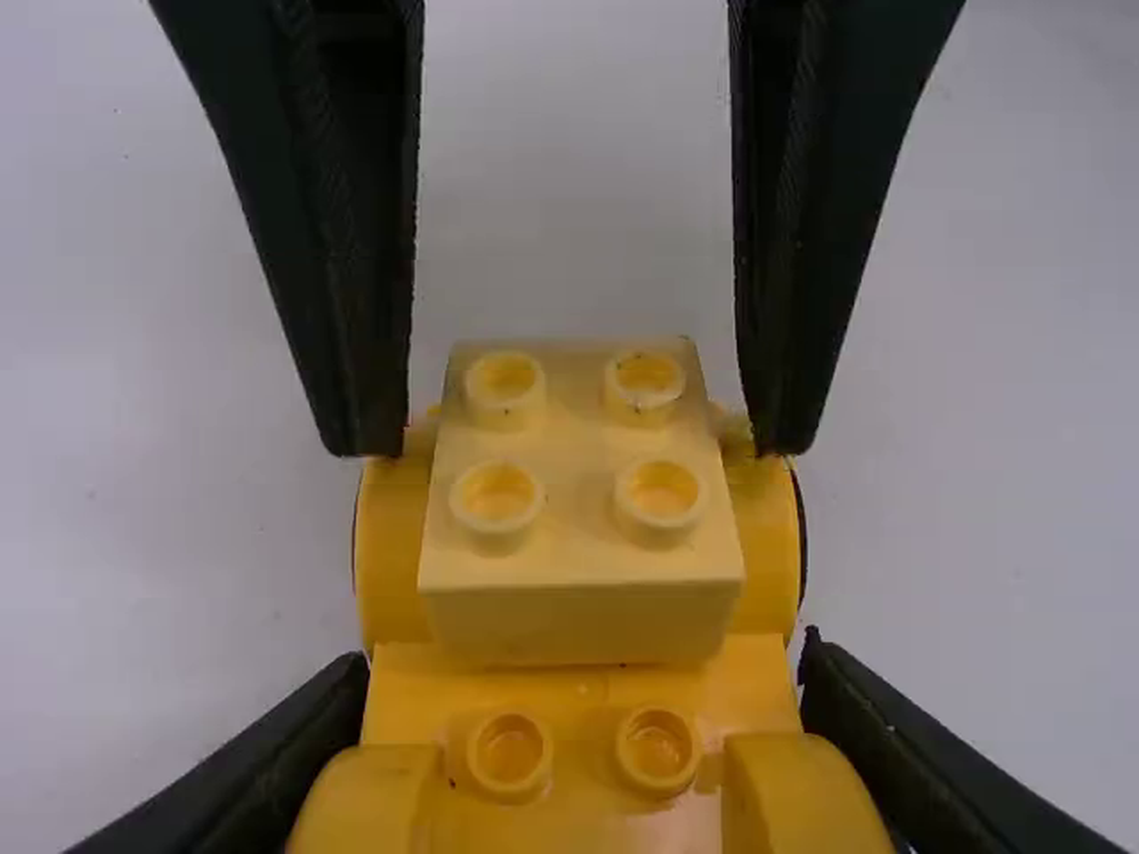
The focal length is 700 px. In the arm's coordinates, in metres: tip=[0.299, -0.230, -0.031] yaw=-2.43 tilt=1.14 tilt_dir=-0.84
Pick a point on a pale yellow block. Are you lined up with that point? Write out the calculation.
Pale yellow block: pixel (581, 516)
Going straight down, the gripper lands at: (588, 686)
Error right in the image ≈ 0.000 m
Error up in the image ≈ 0.005 m
Image right, in the arm's axes = (cos(yaw), sin(yaw)) = (cos(-2.43), sin(-2.43)) = (-0.757, -0.653)
Image up, in the arm's axes = (-sin(yaw), cos(yaw)) = (0.653, -0.757)
Move = error right × image right + error up × image up = 0.000 × (-0.757, -0.653) + 0.005 × (0.653, -0.757) = (0.003, -0.004) m
Goal = tip + move = (0.299, -0.230) + (0.003, -0.004) = (0.302, -0.234) m
Length of the move = √(0.003² + (-0.004)²) = 0.005 m
Lined up (within 0.02 m)? 0.005 < 0.02, so yes
